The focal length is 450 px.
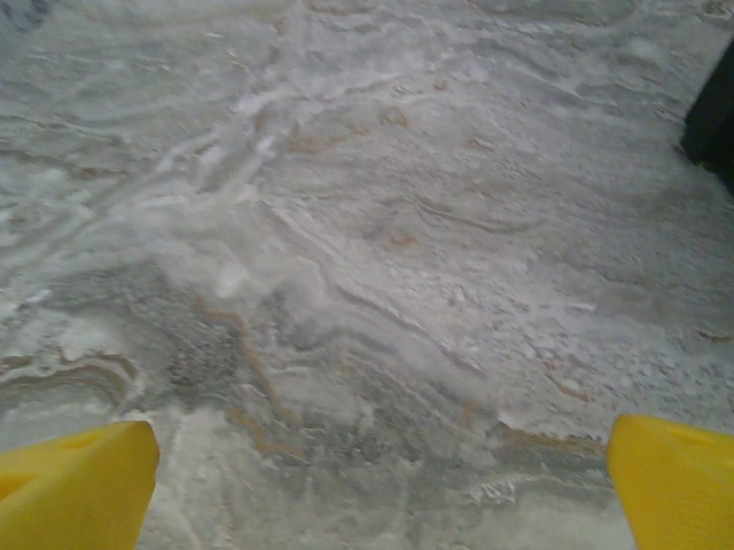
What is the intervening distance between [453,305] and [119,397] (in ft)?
0.37

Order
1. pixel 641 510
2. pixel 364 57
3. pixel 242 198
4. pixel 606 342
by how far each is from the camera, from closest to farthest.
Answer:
pixel 641 510
pixel 606 342
pixel 242 198
pixel 364 57

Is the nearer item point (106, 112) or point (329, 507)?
point (329, 507)

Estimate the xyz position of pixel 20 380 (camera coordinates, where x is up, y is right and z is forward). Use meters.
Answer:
(-0.035, -0.118, 0.149)

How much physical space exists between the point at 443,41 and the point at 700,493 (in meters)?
0.24

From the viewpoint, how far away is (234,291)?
16.4 centimetres

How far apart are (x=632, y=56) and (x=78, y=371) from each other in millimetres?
286

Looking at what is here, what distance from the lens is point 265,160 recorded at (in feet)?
0.66

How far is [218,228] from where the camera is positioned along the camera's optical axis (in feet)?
0.60

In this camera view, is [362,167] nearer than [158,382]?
No

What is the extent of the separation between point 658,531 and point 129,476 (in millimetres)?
96

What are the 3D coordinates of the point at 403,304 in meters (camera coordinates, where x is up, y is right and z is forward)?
(-0.010, 0.011, 0.156)

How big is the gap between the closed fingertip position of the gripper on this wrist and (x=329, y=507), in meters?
0.04

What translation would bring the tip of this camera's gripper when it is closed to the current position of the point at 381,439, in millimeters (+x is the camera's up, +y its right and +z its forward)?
(-13, 1, 38)

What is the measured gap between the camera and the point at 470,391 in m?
0.14

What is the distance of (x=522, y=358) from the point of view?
0.467 ft

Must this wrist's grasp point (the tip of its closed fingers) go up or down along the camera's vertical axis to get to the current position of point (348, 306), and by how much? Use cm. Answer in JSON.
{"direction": "up", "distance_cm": 2.4}

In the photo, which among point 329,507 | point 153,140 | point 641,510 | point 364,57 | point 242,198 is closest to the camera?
point 641,510

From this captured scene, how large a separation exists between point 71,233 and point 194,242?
5.5cm

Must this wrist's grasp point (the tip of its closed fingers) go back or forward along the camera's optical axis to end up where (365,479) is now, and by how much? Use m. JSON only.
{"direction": "forward", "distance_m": 0.032}

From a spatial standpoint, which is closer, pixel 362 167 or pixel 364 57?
pixel 362 167

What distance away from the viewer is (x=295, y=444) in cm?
13.2

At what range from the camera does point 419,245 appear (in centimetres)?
17.0

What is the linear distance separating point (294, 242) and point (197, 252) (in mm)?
38

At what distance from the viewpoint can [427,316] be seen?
153mm

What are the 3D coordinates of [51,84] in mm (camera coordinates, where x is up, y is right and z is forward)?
(108, -182, 252)

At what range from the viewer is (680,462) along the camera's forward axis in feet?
0.23
